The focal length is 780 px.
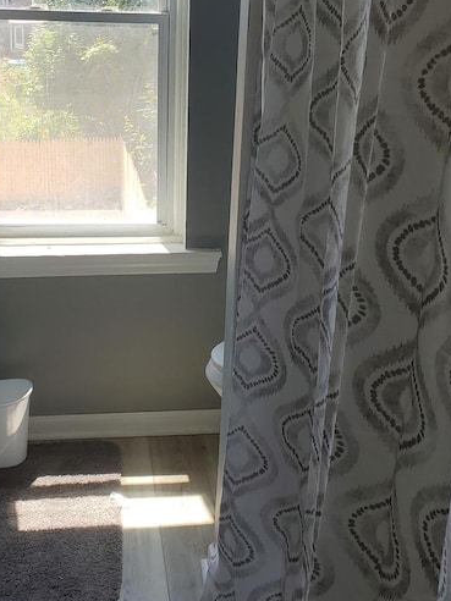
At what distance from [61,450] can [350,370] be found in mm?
2043

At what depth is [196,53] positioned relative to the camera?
2571mm

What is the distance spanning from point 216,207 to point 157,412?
83 cm

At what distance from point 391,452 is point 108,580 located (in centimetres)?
145

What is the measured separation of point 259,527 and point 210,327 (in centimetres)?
134

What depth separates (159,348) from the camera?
2942mm

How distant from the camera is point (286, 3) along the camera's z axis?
4.47 feet

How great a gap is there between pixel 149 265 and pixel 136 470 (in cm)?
72

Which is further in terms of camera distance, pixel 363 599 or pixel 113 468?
pixel 113 468

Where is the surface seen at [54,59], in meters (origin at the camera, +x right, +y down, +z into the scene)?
(-0.59, -0.83, 2.61)

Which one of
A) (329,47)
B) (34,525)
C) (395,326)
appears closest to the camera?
(395,326)

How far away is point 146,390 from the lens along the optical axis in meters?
2.99

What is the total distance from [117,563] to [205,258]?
1043 millimetres

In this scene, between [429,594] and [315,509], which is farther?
[315,509]

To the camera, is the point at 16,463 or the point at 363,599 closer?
the point at 363,599

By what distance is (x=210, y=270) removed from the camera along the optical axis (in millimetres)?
2839

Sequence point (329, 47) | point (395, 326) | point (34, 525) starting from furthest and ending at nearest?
point (34, 525)
point (329, 47)
point (395, 326)

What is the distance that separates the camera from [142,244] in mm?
2837

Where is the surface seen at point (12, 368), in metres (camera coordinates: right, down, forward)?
(-0.78, 0.24, 2.86)

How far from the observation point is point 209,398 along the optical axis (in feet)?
10.0

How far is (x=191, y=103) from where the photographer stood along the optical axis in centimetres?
264

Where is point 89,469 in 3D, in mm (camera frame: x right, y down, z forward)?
(-474, 585, 2789)

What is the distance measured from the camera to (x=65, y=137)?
2.72 meters
